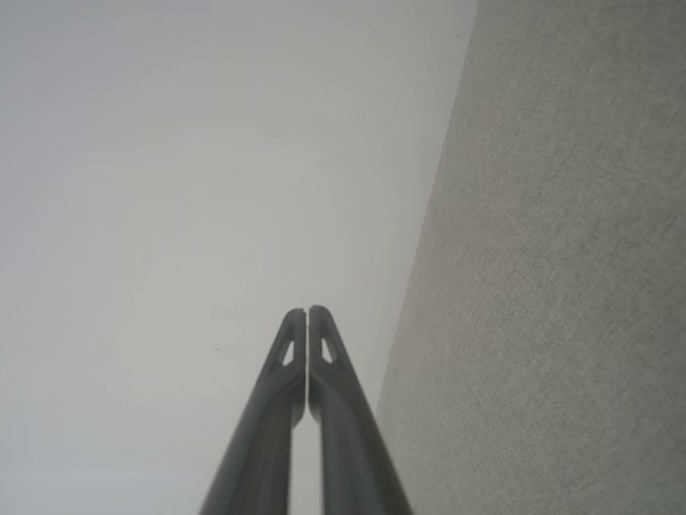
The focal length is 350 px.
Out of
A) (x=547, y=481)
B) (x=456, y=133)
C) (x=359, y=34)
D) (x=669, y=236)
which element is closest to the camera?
(x=669, y=236)

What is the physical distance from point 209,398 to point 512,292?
0.770m

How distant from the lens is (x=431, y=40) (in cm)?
50.7

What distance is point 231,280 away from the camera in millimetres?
661

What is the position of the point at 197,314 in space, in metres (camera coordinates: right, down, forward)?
(-0.295, 0.116, 0.685)

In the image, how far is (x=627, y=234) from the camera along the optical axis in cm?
15.7

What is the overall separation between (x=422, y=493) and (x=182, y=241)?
51.9cm

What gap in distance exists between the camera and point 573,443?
0.597ft

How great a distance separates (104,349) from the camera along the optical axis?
0.691 meters

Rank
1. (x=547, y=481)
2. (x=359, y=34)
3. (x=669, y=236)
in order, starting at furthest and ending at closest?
(x=359, y=34) → (x=547, y=481) → (x=669, y=236)

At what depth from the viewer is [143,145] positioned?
52.1cm

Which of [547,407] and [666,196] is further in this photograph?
[547,407]

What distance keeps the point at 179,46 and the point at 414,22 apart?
334 mm

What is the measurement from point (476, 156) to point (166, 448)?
988 millimetres

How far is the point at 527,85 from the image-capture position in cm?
23.2

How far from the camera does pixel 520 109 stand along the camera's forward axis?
238mm

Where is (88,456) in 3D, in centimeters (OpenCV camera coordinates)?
(-68.4, 54.0, 85.8)

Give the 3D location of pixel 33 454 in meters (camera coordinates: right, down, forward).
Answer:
(-0.802, 0.516, 0.801)

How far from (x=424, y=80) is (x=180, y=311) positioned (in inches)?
23.54

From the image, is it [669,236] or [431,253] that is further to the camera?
[431,253]

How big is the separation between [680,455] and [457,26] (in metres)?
0.539

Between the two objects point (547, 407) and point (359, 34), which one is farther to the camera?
point (359, 34)

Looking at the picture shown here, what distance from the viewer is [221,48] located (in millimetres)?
480
